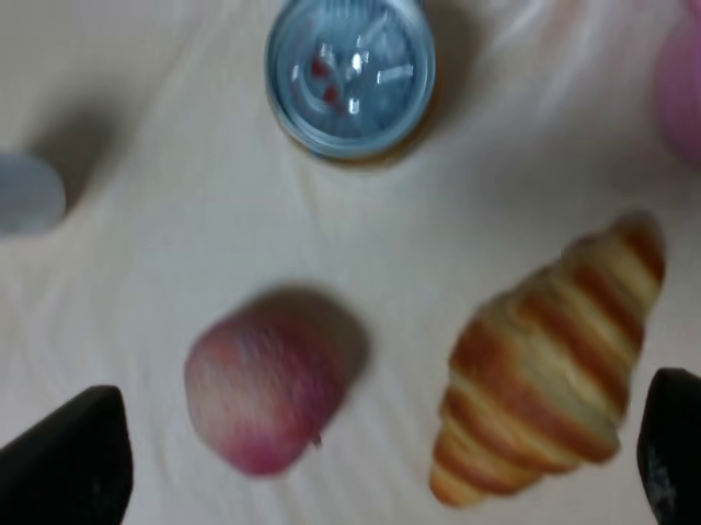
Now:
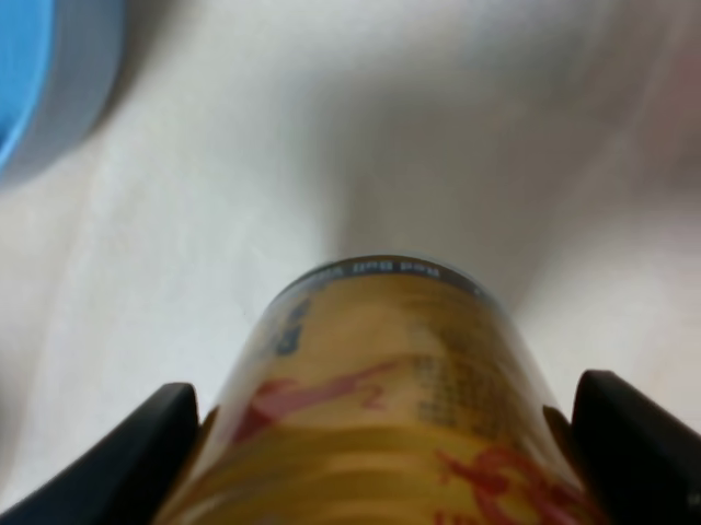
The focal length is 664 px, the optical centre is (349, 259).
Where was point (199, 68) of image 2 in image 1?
out of view
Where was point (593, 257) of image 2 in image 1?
[503, 106]
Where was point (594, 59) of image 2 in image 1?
out of view
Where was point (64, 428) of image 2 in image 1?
[144, 156]
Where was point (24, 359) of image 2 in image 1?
[133, 103]
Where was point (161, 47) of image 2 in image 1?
out of view
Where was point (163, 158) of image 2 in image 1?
out of view
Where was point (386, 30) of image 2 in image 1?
out of view
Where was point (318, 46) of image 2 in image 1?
out of view
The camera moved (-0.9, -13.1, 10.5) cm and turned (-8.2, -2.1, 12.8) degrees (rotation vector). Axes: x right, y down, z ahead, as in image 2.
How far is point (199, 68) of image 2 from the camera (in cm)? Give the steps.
Same point in image 1: out of view, so can't triangulate
Depth by eye ≈ 18.8 cm
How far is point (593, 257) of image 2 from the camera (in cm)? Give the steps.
Same point in image 1: (503, 106)
Lens distortion: small
Corrected for the turn = (503, 106) rotated by (8.2, 2.1, -12.8) degrees = (486, -35)
Shift in y = -35 - 257 = -292 px
Pixels from centre = -35 - 259 = -294 px
Depth = (focal length × move down - pixels from centre × move ahead) / shift = (664 × (-13.1) - (-294) × 10.5) / (-292) = (-8698.4 - (-3087)) / (-292) = -5611.4 / (-292) = 19.2 cm
